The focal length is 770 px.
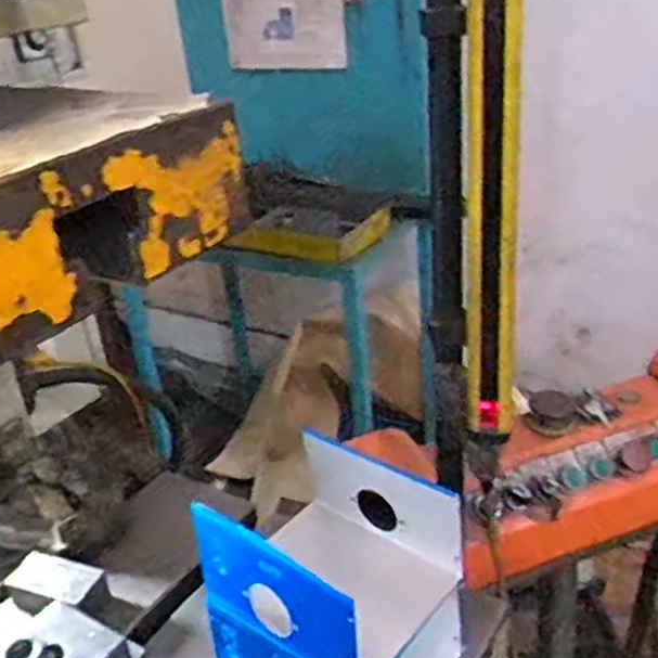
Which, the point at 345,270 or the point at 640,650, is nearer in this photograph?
the point at 345,270

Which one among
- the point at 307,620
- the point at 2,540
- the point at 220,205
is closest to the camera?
the point at 220,205

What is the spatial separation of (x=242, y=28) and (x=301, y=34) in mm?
151

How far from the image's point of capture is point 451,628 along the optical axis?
0.617 meters

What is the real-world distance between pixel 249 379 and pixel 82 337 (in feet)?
4.587

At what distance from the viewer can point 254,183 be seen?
166.8cm

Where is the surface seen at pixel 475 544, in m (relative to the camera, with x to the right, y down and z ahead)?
(0.177, 0.260, 0.956)

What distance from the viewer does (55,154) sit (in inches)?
10.44

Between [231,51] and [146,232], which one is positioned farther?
[231,51]

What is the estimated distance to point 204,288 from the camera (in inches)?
100.49

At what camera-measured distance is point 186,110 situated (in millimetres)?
321

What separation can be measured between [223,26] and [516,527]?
1252mm

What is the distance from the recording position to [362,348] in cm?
152.8

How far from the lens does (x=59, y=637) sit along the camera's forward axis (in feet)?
2.011

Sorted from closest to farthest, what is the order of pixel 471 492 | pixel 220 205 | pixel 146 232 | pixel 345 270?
pixel 146 232 → pixel 220 205 → pixel 471 492 → pixel 345 270

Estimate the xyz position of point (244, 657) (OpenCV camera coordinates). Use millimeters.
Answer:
(-63, 242, 581)

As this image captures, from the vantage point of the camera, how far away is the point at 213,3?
165.0cm

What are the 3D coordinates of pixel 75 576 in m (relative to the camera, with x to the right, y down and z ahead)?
(-0.227, 0.220, 0.691)

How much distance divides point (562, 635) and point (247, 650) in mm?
1321

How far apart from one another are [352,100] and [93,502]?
1.126 metres

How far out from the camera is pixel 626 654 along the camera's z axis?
172.2 centimetres

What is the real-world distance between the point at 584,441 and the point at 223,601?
58.6 centimetres

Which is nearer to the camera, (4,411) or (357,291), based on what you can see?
(4,411)
